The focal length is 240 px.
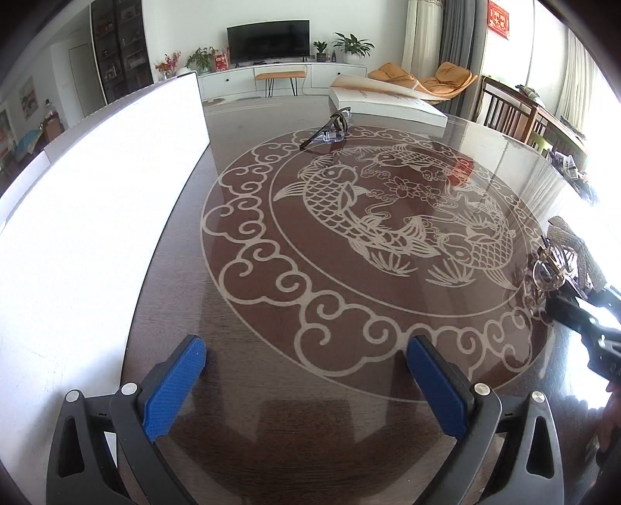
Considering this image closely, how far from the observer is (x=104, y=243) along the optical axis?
9.6 cm

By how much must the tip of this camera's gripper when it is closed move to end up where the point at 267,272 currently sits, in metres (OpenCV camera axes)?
(-0.022, -0.033, 0.011)

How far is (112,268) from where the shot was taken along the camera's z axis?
10.4 cm

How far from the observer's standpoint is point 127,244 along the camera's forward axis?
11.9cm

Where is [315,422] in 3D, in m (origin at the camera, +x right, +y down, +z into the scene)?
(0.005, 0.069, 0.093)

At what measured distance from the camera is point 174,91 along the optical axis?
148 mm

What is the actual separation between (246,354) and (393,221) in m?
0.136

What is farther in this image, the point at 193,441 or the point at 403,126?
the point at 403,126

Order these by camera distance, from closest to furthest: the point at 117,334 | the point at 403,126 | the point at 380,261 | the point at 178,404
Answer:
the point at 178,404 < the point at 117,334 < the point at 380,261 < the point at 403,126

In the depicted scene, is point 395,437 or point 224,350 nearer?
point 395,437

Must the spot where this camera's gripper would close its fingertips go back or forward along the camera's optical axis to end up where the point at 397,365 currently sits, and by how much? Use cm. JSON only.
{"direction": "back", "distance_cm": 2.3}

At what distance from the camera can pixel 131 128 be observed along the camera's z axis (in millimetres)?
105

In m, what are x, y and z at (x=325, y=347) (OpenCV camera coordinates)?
(0.011, 0.039, 0.115)

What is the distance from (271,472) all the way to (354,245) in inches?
5.46

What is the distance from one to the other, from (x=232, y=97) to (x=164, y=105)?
270.4cm

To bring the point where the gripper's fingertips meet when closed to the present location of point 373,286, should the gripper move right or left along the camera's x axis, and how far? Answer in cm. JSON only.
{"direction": "right", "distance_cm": 4.1}

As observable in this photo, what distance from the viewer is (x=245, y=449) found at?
8.4 centimetres

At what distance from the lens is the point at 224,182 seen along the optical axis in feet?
0.655

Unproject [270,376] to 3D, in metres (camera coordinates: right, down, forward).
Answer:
(-0.016, 0.051, 0.106)

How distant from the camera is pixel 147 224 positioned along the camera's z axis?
0.464ft

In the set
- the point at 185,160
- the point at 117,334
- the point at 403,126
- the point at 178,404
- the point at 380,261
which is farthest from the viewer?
the point at 403,126

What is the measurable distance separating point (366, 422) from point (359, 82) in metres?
0.489

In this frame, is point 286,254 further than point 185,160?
No

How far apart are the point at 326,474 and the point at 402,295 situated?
105 millimetres

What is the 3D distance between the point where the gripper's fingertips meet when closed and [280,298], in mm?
23

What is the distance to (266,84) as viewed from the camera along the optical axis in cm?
197.3

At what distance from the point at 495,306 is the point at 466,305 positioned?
0.028 meters
